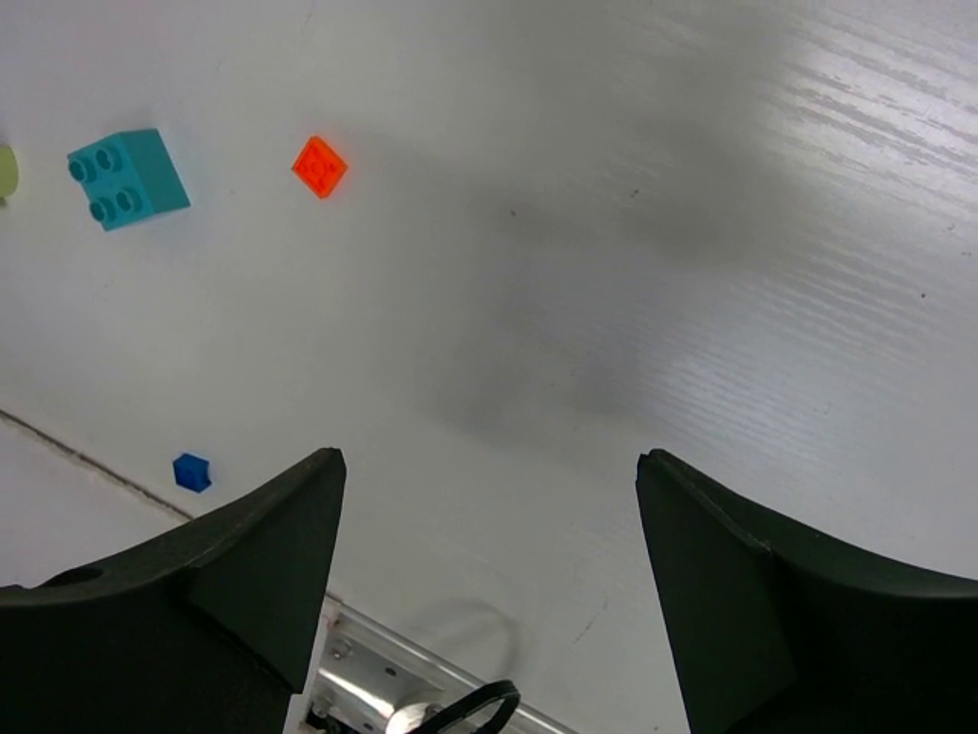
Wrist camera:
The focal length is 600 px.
Which edge should a side-to-side scan start from, left or right, if the tiny orange lego at <318, 165> is meant to come after the small teal cube at <127, 178>?
left

If the small teal cube at <127, 178> and the tiny orange lego at <318, 165> were packed into a tray keeping their left-to-right order from the photo, which end would the tiny orange lego at <318, 165> go in, right or left?
right

Which is nearer to bumping into the bottom border of the picture: the tiny blue lego at <188, 471> or the tiny orange lego at <318, 165>?
the tiny blue lego

Which border of the frame, left or right, lies furthest from the tiny blue lego at <188, 471>?
right

